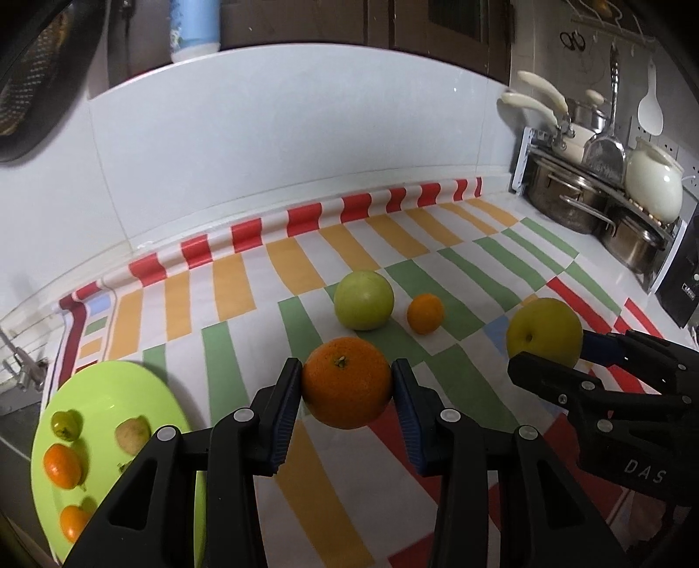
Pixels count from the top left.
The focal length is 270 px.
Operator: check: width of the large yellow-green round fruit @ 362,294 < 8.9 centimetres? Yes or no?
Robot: yes
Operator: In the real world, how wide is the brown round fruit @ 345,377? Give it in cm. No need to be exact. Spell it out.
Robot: four centimetres
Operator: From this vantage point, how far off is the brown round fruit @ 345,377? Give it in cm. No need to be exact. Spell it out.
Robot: ten centimetres
